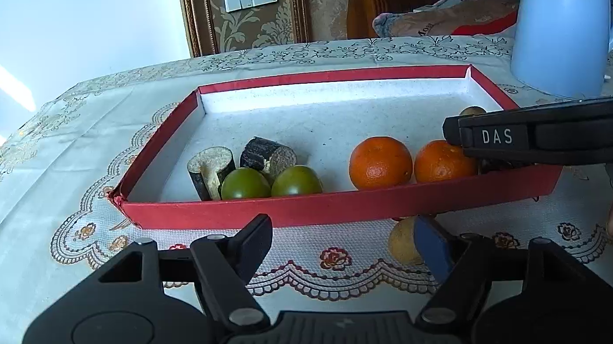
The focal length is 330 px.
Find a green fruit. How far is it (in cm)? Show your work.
Location: (243, 182)
Edge pixels: (221, 184), (267, 181)
Span in the image = √((267 − 221)² + (184 − 181)²) = 46 px
Real span ≈ 3.0 cm
Distance = focal length × real span ÷ span in the image = 330 × 3.0 ÷ 46 = 21.5 cm
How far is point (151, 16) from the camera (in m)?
0.738
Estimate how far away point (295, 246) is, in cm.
19.5
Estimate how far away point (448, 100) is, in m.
0.348
